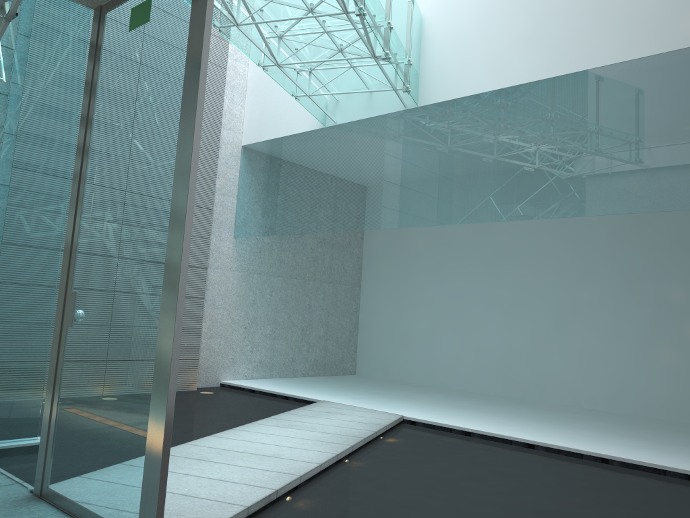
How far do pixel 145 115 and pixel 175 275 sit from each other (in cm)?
67

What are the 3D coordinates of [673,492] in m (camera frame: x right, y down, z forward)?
(1.79, 1.38, 3.26)

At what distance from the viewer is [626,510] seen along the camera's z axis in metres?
2.85

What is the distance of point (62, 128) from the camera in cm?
270

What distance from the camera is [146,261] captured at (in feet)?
6.78

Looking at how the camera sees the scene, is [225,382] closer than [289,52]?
No

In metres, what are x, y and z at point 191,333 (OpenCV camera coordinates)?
(-1.56, 0.96, 6.04)

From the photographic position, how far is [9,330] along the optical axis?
9.10 feet

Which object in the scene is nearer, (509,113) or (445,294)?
(509,113)

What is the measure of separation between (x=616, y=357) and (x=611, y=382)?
25cm

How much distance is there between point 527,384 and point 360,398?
2046mm

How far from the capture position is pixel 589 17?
435 centimetres

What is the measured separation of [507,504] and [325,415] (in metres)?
2.08

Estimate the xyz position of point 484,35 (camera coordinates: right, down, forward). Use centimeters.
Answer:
(115, -167, 492)

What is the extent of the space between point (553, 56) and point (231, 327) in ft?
14.0

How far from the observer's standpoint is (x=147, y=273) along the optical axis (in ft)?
6.73

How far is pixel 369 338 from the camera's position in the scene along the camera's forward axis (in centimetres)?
815

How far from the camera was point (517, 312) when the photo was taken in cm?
682

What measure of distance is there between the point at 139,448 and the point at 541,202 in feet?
11.1

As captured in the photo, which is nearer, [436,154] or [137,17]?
[137,17]

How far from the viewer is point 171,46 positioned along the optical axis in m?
2.16

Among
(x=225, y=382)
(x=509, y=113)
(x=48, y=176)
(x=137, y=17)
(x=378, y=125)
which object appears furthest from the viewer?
(x=225, y=382)

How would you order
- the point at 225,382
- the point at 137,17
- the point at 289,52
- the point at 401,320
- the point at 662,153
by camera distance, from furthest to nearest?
the point at 401,320, the point at 225,382, the point at 289,52, the point at 662,153, the point at 137,17
